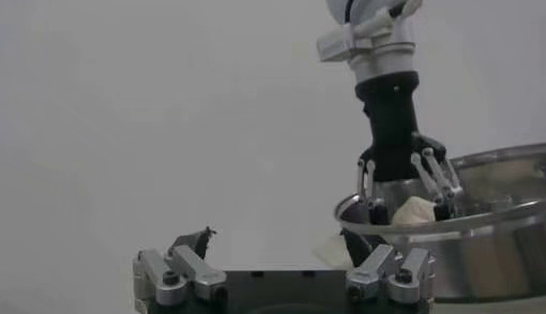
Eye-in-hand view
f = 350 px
Tell me whether the steamer at (x=514, y=235) is closer to the camera than pixel (x=336, y=193).
Answer:
Yes
What's the camera's distance to pixel (x=148, y=207)?
Answer:
664 mm
ok so pixel (x=499, y=159) and pixel (x=208, y=165), which one is further away from the camera in this shot
Answer:
Pixel (x=208, y=165)
